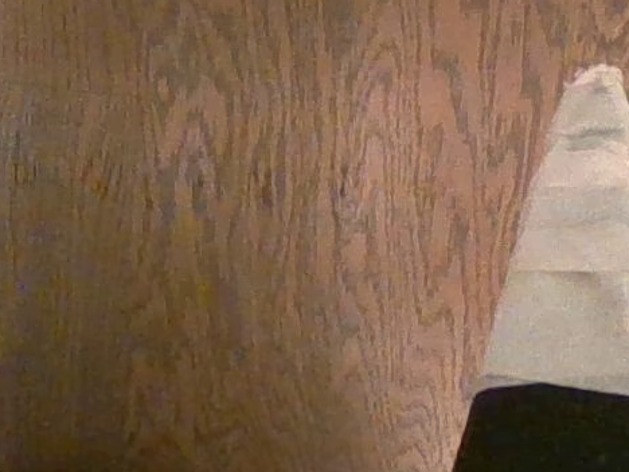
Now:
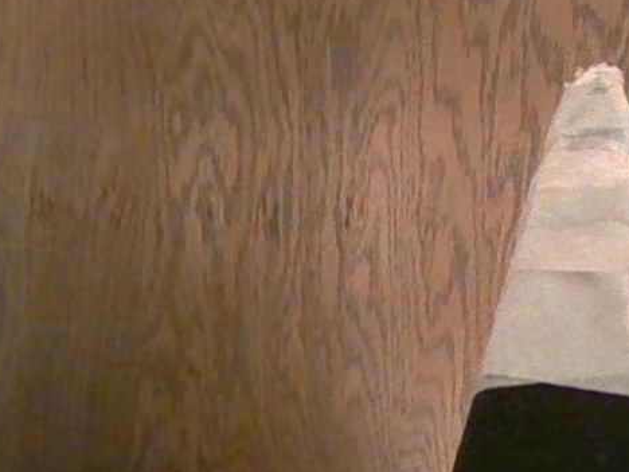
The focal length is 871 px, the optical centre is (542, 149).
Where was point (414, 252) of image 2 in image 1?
[412, 221]
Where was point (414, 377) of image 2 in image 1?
[413, 349]
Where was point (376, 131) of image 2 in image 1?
[372, 96]
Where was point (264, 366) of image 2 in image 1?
[258, 337]
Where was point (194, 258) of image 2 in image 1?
[184, 228]
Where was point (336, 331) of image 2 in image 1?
[332, 302]
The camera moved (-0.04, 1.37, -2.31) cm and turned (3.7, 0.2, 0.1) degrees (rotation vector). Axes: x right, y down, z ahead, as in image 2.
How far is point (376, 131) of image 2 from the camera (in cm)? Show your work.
Match in image 1: (372, 96)
Lens distortion: small
With the camera's turn undone = (372, 96) rotated by (-3.7, -0.2, -0.1) degrees = (369, 153)
Shift in y = 153 − 131 = 22 px
Pixels from centre = 153 − 149 = 4 px
Depth = (focal length × move down − pixels from centre × move ahead) / shift = (871 × 1.37 − 4 × (-2.31)) / 22 = (1193.27 − (-9.24)) / 22 = 1202.51 / 22 = 54.7 cm
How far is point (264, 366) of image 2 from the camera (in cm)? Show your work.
Match in image 1: (258, 337)
Lens distortion: small
With the camera's turn undone = (258, 337) rotated by (-3.7, -0.2, -0.1) degrees = (250, 398)
Shift in y = 398 − 366 = 32 px
Pixels from centre = 398 − 149 = 249 px
Depth = (focal length × move down − pixels from centre × move ahead) / shift = (871 × 1.37 − 249 × (-2.31)) / 32 = (1193.27 − (-575.19)) / 32 = 1768.46 / 32 = 55.3 cm
